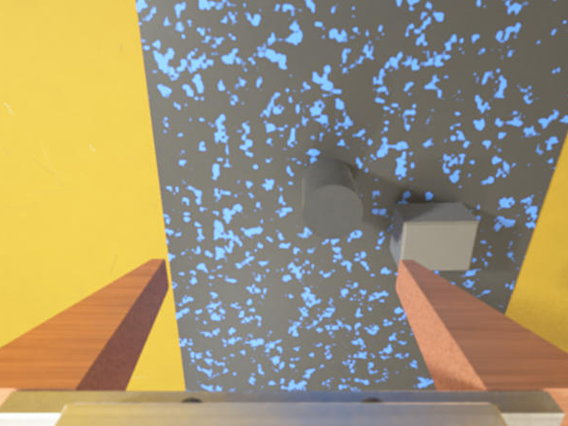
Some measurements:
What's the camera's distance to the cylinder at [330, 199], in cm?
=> Looking through the camera, the cylinder at [330, 199] is about 16.6 cm away.
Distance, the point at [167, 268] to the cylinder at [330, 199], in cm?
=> Taking depth into account, the point at [167, 268] and the cylinder at [330, 199] are 12.6 cm apart.
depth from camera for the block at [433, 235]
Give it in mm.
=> From where the picture was taken, the block at [433, 235] is about 189 mm away.
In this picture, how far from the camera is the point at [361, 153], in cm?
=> From where the picture was taken, the point at [361, 153] is about 19.9 cm away.
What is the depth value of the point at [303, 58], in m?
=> The camera sees the point at [303, 58] at a depth of 0.180 m.
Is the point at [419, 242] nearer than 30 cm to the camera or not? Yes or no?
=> Yes
